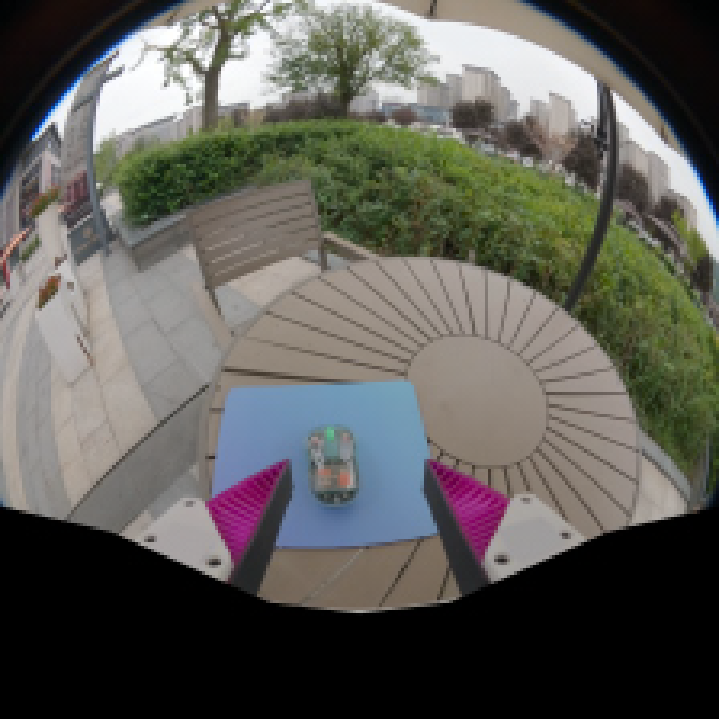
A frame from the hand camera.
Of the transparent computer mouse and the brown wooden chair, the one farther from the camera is the brown wooden chair.
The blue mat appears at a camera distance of 0.334 m.
